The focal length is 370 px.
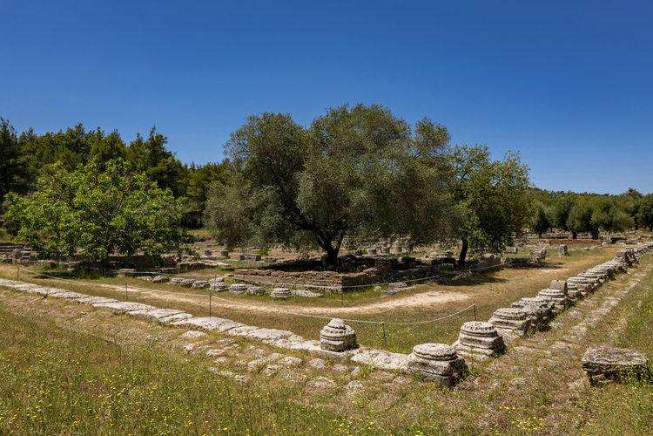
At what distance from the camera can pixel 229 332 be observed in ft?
30.2

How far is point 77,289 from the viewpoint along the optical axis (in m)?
16.6

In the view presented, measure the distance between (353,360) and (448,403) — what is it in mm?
2167

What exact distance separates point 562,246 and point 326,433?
38.7 metres

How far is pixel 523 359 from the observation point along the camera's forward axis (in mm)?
7152

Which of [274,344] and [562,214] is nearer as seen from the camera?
[274,344]

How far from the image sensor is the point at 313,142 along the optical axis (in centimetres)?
2203

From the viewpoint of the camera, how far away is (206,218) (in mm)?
25109

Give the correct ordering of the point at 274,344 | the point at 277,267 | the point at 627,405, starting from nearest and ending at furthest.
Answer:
the point at 627,405
the point at 274,344
the point at 277,267

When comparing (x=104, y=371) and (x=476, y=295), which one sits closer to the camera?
(x=104, y=371)

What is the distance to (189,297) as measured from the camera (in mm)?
15641

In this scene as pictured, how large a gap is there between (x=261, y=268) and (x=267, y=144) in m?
7.89

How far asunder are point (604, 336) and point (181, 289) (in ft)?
53.1

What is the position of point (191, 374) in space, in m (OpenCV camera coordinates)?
(-2.22, 2.58, 6.11)

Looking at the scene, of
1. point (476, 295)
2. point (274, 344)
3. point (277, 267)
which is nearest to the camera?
point (274, 344)

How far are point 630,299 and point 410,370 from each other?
12.0 meters

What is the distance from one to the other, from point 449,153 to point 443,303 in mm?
14658

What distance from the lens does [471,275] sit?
2197 cm

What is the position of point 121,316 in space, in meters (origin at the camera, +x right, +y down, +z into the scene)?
(-6.12, 2.95, 11.03)

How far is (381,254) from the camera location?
36125 mm

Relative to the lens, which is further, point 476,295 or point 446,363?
point 476,295

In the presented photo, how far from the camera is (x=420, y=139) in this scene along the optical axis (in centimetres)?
2456

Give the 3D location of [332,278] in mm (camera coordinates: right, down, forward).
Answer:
(256, 2733, 16703)
